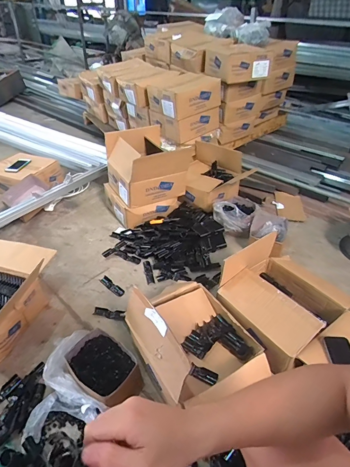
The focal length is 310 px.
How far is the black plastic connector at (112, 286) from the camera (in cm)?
122.2
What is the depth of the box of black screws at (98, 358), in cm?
91.3
